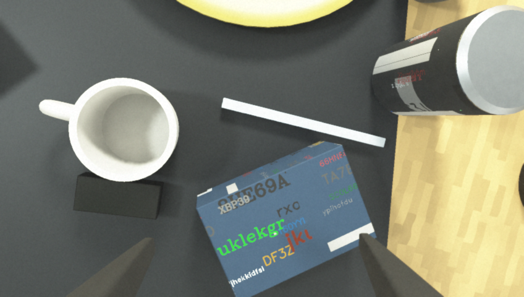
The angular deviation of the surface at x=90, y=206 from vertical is 90 deg.
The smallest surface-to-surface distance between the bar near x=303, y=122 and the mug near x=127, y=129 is 3.7 cm.
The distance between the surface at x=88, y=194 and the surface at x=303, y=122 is 18.3 cm.
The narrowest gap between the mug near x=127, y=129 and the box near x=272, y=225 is 4.0 cm.
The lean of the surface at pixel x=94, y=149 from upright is 2 deg.
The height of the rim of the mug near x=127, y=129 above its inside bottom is 5.4 cm.
